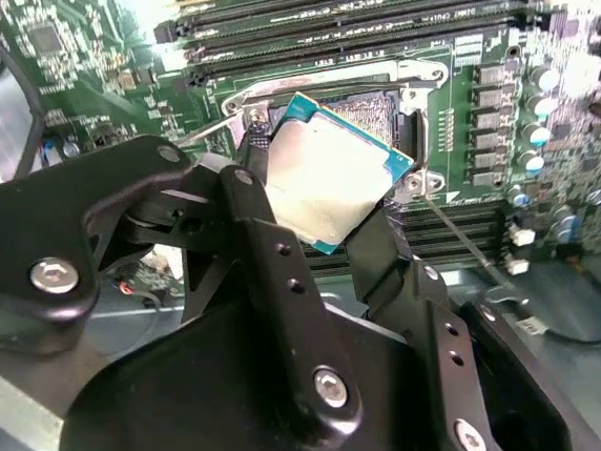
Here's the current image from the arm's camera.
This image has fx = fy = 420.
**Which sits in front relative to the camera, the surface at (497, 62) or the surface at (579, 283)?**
surface at (497, 62)

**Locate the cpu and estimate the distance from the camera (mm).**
(329, 168), 139 mm

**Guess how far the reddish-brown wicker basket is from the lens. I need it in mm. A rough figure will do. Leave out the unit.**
not in view

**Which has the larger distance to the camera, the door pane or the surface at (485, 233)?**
not visible

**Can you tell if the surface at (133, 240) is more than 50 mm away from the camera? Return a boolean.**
true

